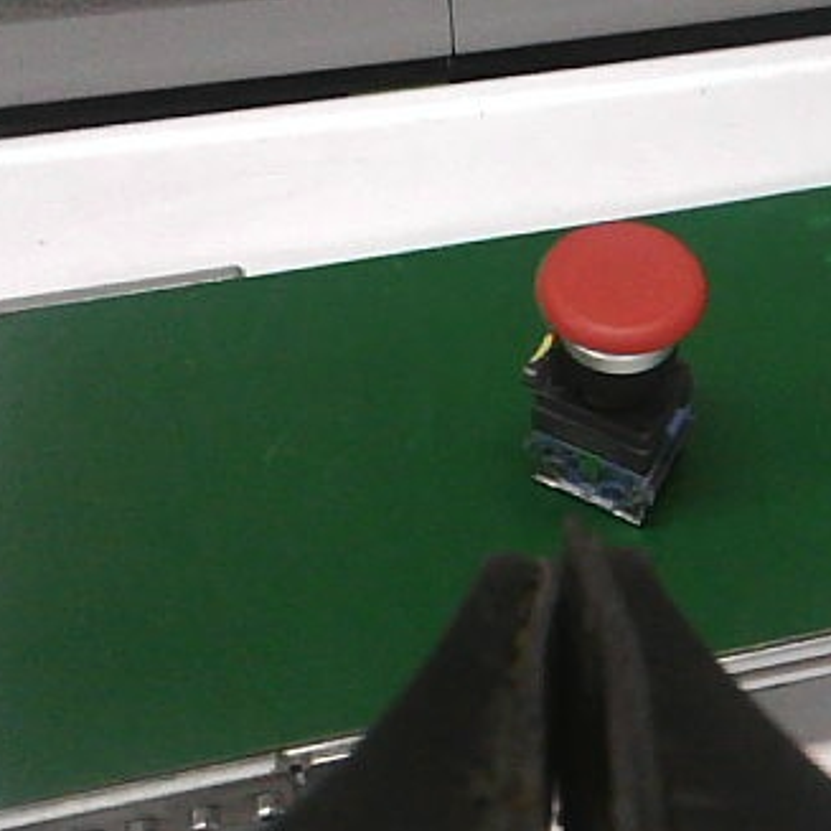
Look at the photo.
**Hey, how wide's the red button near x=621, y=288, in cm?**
My estimate is 3.8 cm.

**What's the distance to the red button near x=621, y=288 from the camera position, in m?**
Approximately 0.279 m.

